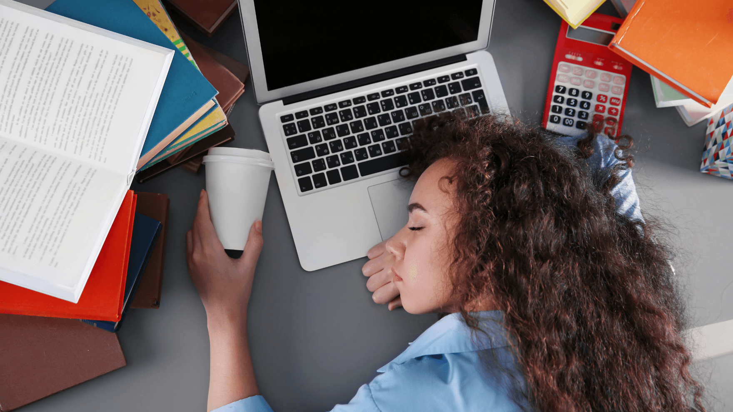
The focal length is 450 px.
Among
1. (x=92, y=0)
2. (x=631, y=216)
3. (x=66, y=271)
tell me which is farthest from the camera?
(x=631, y=216)

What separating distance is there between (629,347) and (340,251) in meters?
0.44

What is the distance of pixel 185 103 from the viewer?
1.99ft

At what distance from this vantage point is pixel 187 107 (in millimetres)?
604

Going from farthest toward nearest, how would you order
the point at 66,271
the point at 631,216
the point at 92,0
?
the point at 631,216 → the point at 92,0 → the point at 66,271

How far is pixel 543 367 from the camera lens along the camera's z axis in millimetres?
590

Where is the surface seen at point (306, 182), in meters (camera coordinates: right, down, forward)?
(-0.10, -0.04, 0.74)

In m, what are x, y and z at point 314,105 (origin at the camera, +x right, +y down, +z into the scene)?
(-0.09, -0.17, 0.76)

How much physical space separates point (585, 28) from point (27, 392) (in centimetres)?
110

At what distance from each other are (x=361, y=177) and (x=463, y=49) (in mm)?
293

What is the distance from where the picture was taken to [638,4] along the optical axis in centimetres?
77

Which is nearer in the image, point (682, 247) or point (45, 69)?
point (45, 69)

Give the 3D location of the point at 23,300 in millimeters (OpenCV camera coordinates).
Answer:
(-427, 118, 554)

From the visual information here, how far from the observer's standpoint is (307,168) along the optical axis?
741 millimetres

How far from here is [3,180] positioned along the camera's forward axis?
0.53 m

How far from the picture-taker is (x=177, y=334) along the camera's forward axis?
0.70m

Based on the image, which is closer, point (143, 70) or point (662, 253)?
point (143, 70)

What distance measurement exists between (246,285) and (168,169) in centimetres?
23

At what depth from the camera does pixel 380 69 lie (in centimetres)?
77

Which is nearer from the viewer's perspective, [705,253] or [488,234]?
[488,234]

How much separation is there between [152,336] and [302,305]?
9.2 inches

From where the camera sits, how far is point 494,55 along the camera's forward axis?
0.85m

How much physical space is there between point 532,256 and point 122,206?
21.3 inches
